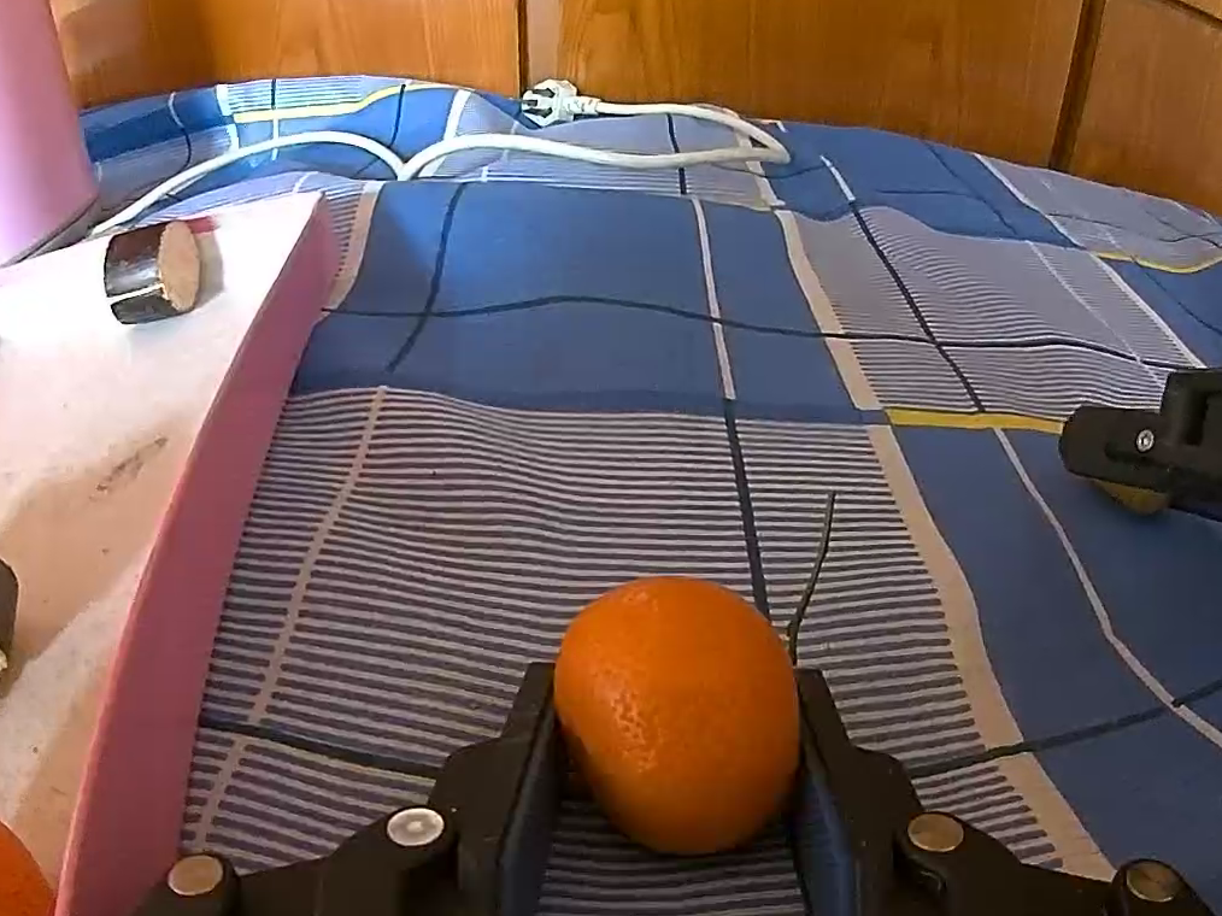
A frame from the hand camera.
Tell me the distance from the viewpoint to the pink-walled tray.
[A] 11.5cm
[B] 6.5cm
A
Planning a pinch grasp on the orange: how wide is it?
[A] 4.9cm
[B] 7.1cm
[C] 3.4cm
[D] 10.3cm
C
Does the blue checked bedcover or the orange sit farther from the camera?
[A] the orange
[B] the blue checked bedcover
B
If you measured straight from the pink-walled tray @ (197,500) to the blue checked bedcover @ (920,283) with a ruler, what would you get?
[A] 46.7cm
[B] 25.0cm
B
